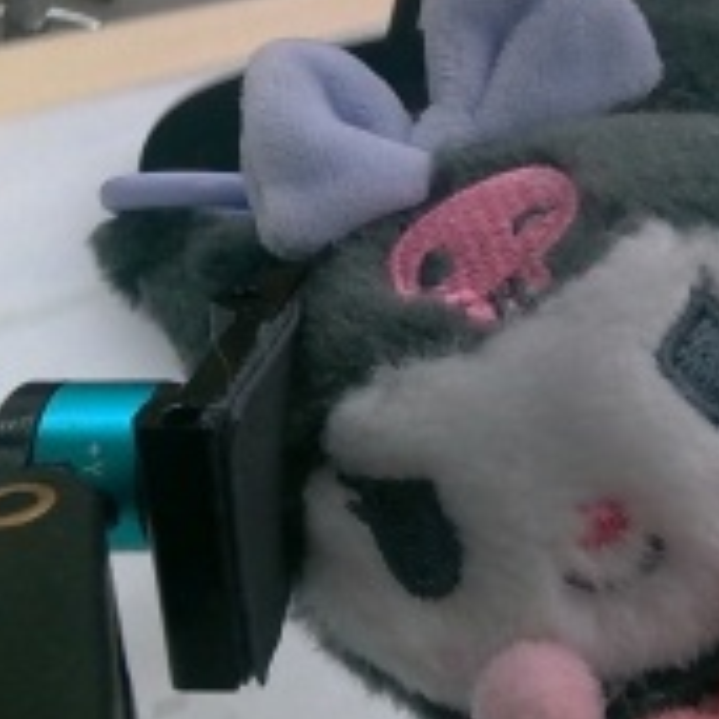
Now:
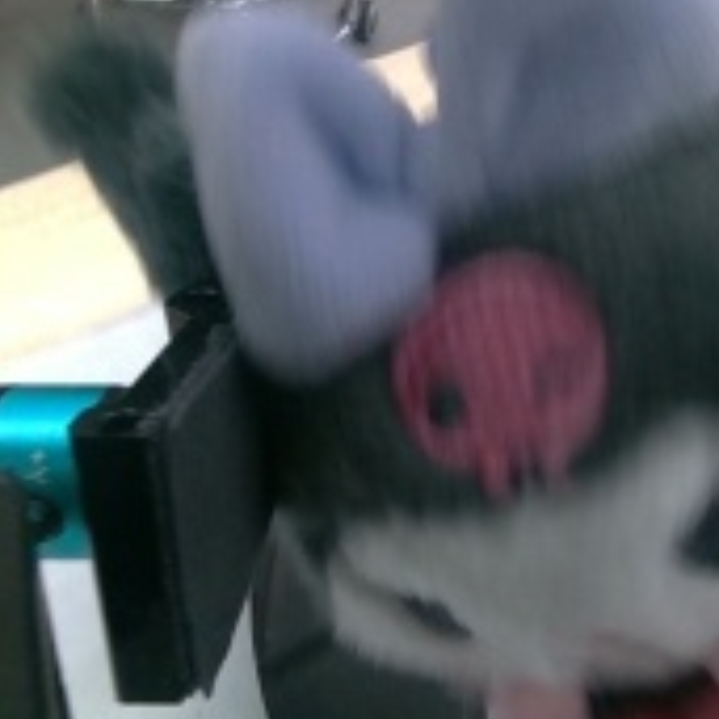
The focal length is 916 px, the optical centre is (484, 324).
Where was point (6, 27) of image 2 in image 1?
out of view
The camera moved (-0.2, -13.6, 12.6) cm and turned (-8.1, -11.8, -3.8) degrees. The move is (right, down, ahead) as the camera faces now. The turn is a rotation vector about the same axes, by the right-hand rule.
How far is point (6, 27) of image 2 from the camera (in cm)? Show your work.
Same point in image 1: out of view, so can't triangulate
Depth by eye ~ 119.6 cm
